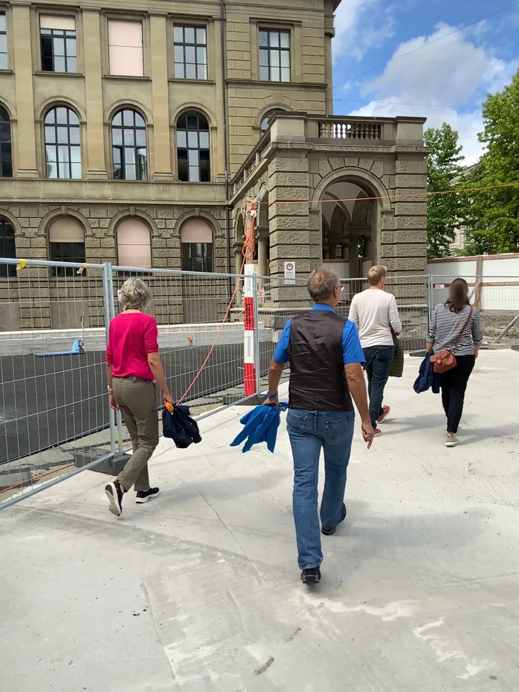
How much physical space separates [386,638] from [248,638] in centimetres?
62

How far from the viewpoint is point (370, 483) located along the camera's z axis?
468cm

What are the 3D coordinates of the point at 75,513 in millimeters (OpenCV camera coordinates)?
(-1410, 1294, 4387)

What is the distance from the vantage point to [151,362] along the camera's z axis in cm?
438

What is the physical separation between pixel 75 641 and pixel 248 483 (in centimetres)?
225

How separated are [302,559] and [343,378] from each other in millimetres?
994

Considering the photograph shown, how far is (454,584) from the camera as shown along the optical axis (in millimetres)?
3025

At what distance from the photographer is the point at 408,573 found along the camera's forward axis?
316 centimetres

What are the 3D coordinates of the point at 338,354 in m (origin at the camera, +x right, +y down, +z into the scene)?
(0.43, 0.06, 3.19)

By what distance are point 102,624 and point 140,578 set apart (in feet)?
1.48

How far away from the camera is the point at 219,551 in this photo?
3.56 m

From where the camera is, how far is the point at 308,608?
2857mm

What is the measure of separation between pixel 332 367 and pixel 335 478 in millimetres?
857

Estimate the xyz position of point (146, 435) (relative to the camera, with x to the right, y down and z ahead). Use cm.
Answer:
(-88, 70, 440)

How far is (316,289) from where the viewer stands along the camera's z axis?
3254mm

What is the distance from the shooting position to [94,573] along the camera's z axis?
3.36 meters

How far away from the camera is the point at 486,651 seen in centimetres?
245
